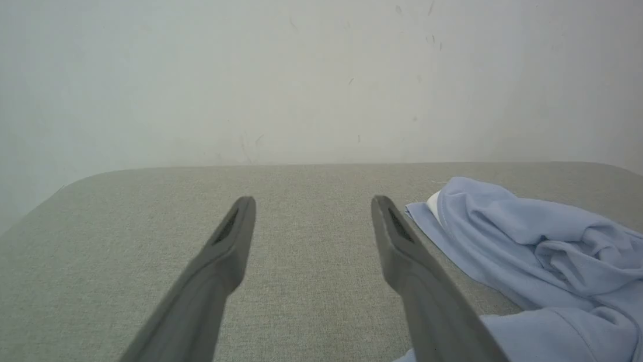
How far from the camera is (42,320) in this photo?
0.782 ft

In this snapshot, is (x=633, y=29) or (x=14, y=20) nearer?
(x=14, y=20)

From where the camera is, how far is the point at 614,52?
0.606 metres

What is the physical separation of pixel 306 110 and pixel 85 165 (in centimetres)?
53.0

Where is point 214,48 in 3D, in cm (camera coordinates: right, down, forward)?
(-20.8, -25.8, 55.9)

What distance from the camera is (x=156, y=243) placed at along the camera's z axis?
31.8cm

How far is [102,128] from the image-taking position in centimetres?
62.0

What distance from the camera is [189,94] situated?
598mm

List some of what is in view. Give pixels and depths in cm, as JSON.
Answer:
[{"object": "garment", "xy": [558, 263], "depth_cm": 21.7}]

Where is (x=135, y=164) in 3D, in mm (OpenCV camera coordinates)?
(-431, -39, 664)

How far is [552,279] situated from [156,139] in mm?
715

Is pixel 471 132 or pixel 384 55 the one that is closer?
pixel 384 55

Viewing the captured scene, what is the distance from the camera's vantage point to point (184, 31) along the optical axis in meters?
0.541

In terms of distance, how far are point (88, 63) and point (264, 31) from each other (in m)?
0.354

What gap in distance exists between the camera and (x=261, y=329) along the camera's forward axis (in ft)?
0.757

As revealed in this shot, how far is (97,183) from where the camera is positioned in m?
0.463

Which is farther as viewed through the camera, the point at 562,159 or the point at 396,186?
the point at 562,159
